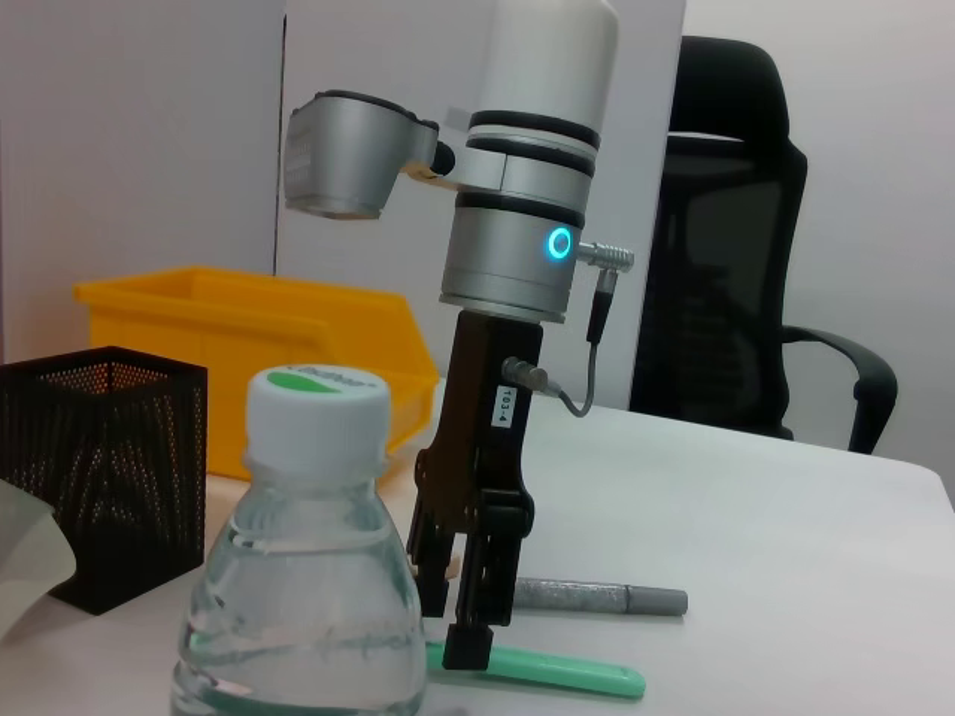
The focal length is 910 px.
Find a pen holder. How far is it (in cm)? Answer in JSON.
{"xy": [106, 449], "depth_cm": 41.8}
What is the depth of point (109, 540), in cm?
42.9
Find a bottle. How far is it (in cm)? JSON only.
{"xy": [308, 597], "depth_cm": 20.0}
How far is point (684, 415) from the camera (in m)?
1.92
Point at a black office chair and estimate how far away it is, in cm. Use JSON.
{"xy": [730, 239], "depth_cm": 186.5}
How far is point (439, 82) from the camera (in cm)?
90.3
